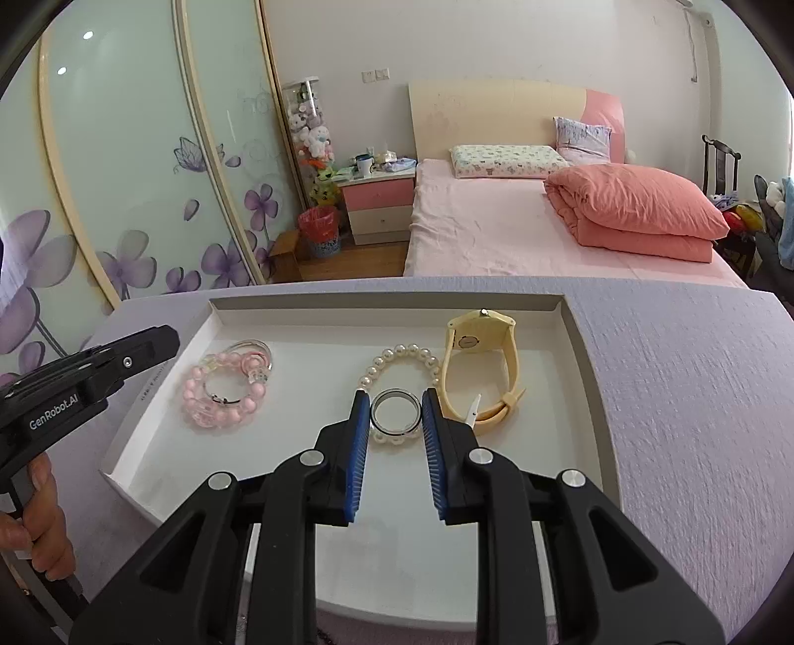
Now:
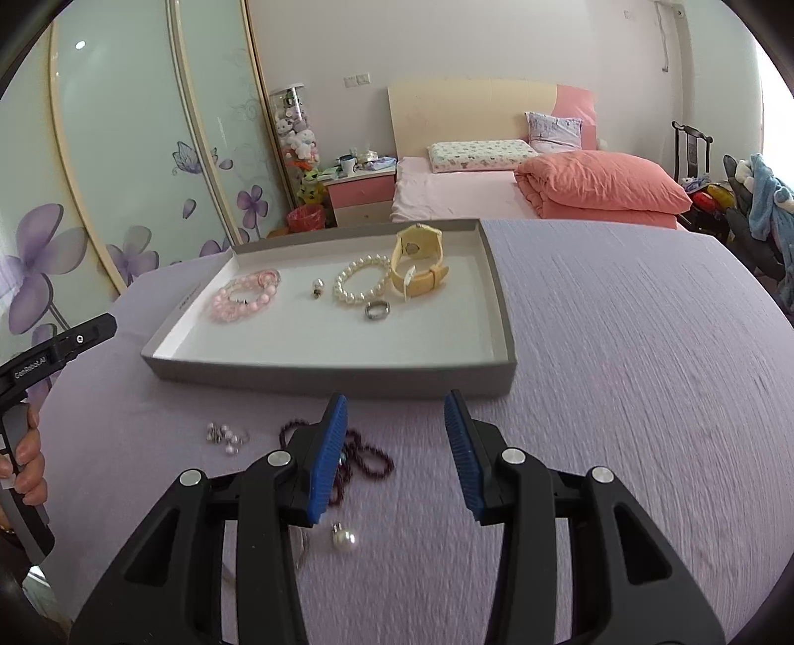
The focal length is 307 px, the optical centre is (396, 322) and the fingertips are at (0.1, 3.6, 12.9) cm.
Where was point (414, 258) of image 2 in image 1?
[468, 352]
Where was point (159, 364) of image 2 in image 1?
[120, 487]
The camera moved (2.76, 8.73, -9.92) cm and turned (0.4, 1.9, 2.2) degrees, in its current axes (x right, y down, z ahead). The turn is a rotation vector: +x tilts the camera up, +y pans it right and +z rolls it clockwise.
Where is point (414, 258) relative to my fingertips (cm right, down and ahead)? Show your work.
Match in image 1: (468, 352)
Lens distortion: small
Corrected for the turn = (468, 352) rotated by (-0.4, -1.9, -2.2) degrees = (459, 351)
Disparity in y = 351 - 258 = 93 px
Pixels from centre = 351 - 322 = 29 px
Depth = (focal length × move down - pixels from centre × move ahead) / disparity = (307 × 8.73 - 29 × (-9.92)) / 93 = (2680.11 - (-287.68)) / 93 = 2967.79 / 93 = 31.9 cm
Right of the camera = (x - centre x) × depth / focal length = (414 - 396) × 31.9 / 307 = 1.9 cm
Down from the camera = (y - centre y) × depth / focal length = (258 - 322) × 31.9 / 307 = -6.7 cm
Offset = (right, down, depth) - fingertips = (1.9, -6.7, 31.9) - (0.1, 3.6, 12.9) = (1.8, -10.3, 19.0) cm
Would closing now pinch that exact spot? no
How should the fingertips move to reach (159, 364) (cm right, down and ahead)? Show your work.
Match in image 1: (120, 487)
Lens distortion: too large to triangulate
Estimated depth ≈ 21.9 cm
Right of the camera ≈ -21.9 cm
Down from the camera ≈ 4.0 cm
Offset = (right, down, depth) - fingertips = (-21.9, 4.0, 21.9) - (0.1, 3.6, 12.9) = (-22.0, 0.4, 9.0) cm
Would closing now pinch that exact spot? no
